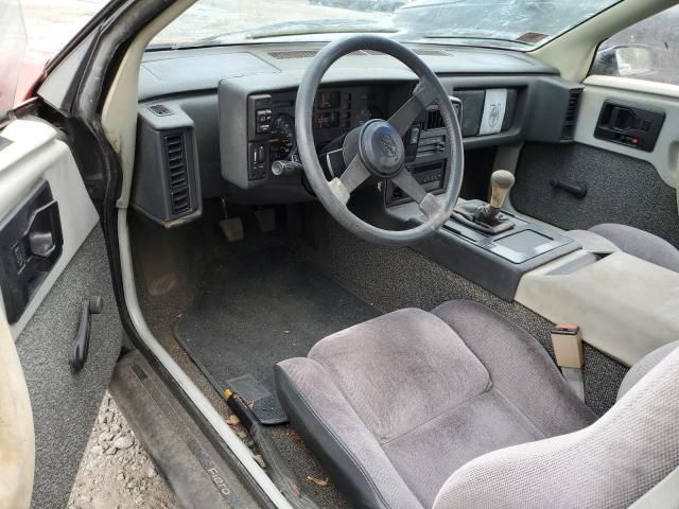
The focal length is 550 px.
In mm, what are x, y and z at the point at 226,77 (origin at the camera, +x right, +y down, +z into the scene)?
(-319, -498, 1556)

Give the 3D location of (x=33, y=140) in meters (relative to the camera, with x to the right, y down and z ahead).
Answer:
(-0.57, -0.21, 1.02)

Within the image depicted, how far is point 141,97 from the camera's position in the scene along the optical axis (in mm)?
1416

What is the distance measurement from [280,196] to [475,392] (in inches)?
37.0

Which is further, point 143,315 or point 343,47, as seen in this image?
point 143,315

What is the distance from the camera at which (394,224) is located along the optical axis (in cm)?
184

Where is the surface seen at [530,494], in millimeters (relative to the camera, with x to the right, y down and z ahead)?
(222, 279, 640)

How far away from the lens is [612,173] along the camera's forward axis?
2.27 m

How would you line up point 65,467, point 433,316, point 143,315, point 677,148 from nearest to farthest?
point 65,467 → point 433,316 → point 143,315 → point 677,148

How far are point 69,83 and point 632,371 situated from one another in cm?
127

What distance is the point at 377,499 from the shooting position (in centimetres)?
96

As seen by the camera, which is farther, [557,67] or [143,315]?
[557,67]

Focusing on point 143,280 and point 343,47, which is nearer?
point 343,47

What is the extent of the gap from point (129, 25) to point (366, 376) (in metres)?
0.87

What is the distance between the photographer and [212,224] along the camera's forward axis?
2207 millimetres

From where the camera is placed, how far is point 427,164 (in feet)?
6.20

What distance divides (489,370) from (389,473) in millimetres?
407

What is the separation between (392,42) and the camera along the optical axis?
129 centimetres

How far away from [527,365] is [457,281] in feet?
1.23

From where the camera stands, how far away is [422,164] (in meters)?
1.87

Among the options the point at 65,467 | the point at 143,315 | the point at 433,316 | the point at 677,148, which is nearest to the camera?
the point at 65,467

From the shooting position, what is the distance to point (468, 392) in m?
1.24

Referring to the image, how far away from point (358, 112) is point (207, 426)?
38.5 inches
